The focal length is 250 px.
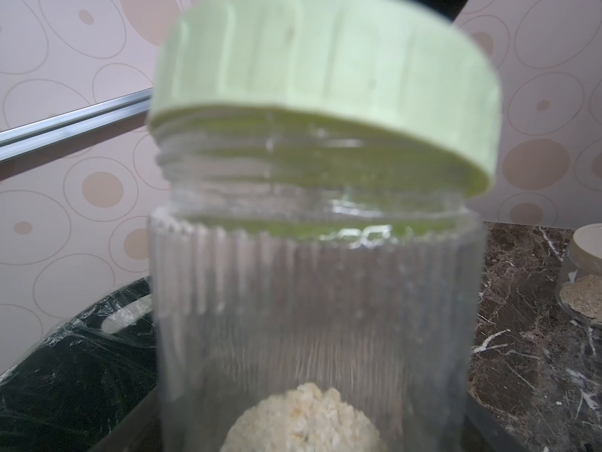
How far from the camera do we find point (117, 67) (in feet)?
1.46

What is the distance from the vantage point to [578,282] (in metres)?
0.33

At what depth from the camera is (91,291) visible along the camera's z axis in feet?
1.50

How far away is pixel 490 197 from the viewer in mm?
594

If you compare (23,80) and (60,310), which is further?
(60,310)

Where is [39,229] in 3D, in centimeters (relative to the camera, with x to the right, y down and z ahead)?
(-40.3, 0.5, 40.1)

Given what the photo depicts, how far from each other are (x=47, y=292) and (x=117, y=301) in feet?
0.78

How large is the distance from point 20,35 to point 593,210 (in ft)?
3.32

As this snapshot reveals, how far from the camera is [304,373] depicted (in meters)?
0.07

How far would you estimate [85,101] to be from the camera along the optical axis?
0.42 meters

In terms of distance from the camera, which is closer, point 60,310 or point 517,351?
point 517,351

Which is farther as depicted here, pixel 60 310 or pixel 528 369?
pixel 60 310

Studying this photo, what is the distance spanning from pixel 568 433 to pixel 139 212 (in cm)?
69.0

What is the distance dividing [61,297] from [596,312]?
803 millimetres

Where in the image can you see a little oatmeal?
[301, 423]

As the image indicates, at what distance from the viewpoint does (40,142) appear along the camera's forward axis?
0.37m

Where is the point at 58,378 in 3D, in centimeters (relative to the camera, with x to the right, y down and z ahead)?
(-23.7, 14.0, 25.4)

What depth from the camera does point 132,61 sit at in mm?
461
